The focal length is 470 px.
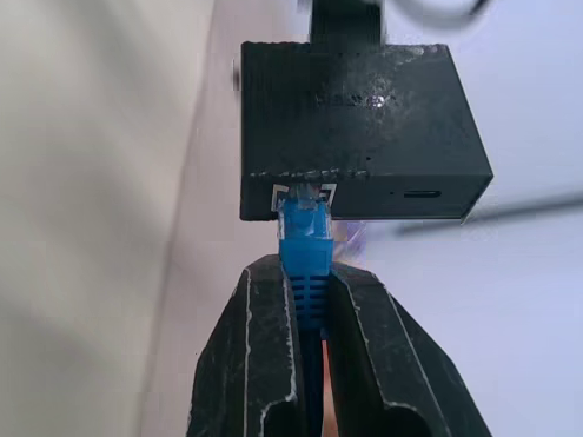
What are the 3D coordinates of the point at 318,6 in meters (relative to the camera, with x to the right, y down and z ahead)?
(0.009, -0.069, 0.152)

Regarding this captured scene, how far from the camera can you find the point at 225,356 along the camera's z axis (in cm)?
6.5

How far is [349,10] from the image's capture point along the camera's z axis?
154 mm

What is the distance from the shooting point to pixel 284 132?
0.360 ft

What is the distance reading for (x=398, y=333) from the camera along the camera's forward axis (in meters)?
0.069

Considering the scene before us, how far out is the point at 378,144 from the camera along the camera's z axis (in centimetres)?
11.1

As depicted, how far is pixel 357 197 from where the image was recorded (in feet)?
0.369

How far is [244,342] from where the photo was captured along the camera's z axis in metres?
0.065

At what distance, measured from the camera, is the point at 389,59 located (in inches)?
4.96

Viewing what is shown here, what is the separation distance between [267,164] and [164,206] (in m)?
0.216

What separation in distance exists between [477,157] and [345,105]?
0.110 ft

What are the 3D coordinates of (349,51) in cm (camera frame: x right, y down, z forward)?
(1.5, -4.5, 12.7)

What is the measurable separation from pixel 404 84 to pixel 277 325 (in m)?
0.080

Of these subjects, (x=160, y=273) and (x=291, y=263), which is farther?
(x=160, y=273)

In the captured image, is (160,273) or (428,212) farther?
(160,273)

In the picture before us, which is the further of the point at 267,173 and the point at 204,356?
the point at 267,173

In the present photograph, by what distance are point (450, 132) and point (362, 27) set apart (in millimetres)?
60

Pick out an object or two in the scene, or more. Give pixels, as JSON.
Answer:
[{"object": "blue Ethernet cable", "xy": [305, 249]}]
